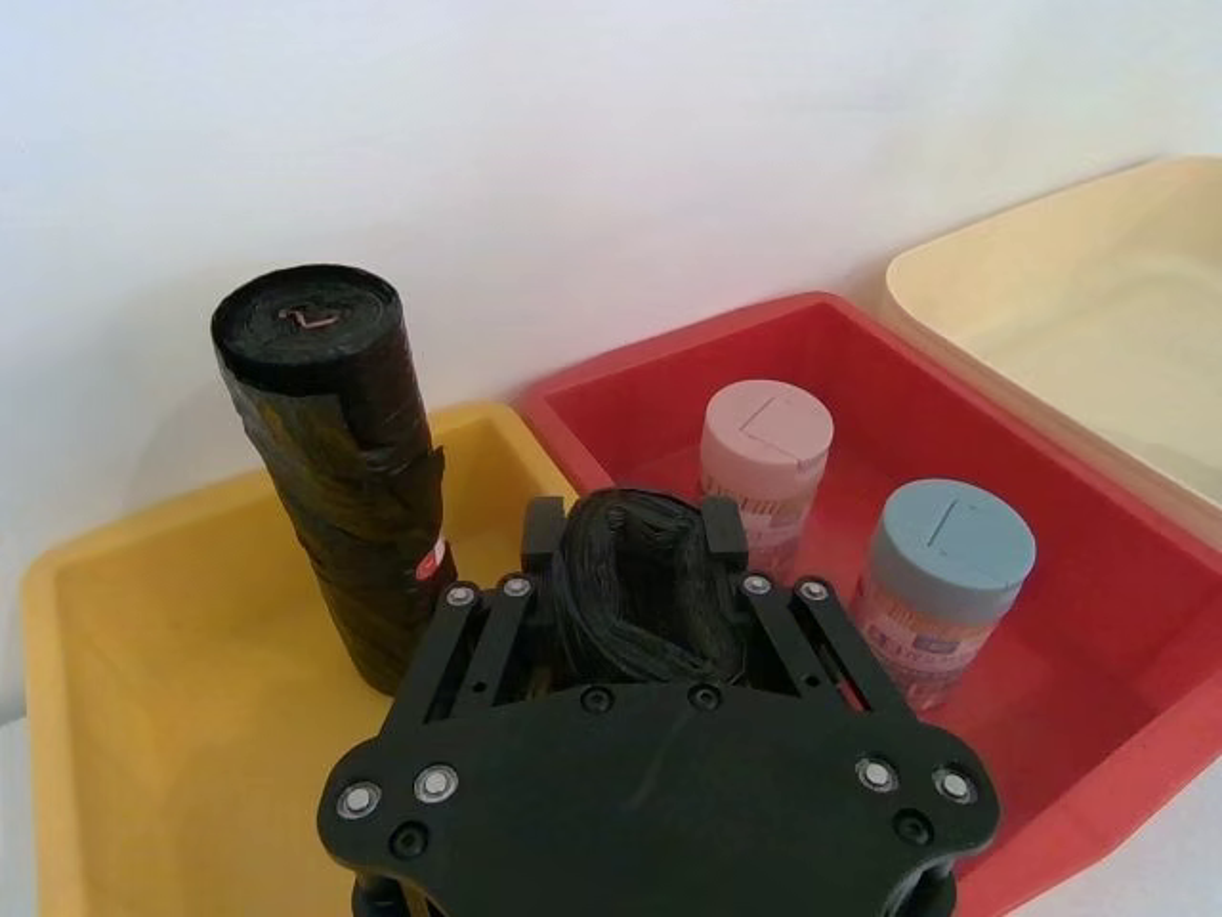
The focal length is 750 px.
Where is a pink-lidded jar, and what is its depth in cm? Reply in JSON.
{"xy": [766, 440], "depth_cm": 29.3}
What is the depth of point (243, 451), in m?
0.275
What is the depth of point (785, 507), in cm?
30.1
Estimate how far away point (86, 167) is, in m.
0.191
